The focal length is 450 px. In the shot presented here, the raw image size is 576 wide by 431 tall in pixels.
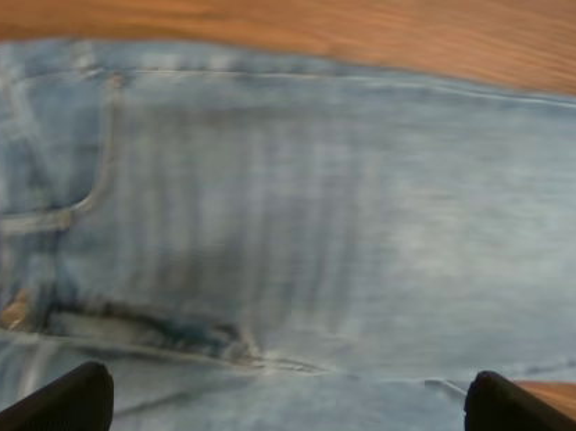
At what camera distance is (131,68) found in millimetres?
311

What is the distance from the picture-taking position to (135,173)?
1.039ft

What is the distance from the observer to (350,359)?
32.9 centimetres

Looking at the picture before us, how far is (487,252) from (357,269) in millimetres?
95

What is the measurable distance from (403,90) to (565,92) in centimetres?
11.5

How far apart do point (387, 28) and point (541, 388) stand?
28.7 cm

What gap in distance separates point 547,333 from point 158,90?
331 mm

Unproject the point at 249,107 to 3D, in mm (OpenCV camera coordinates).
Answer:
(-27, -74, 313)

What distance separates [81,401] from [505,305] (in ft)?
1.038

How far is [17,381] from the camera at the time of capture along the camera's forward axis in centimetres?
32.8

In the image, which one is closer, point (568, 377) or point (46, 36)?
point (46, 36)

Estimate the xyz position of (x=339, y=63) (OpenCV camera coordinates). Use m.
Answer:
(0.035, -0.104, 0.311)

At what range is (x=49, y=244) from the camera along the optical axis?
32.0 cm

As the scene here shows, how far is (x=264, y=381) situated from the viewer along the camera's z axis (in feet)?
1.083

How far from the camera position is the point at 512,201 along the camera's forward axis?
320mm

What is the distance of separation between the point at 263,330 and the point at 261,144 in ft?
0.438

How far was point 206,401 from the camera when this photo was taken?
33.1 centimetres

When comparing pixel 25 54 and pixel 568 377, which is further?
pixel 568 377

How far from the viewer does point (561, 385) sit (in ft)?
1.088

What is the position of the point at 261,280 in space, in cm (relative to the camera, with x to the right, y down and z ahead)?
(-1.9, 4.7, 32.4)
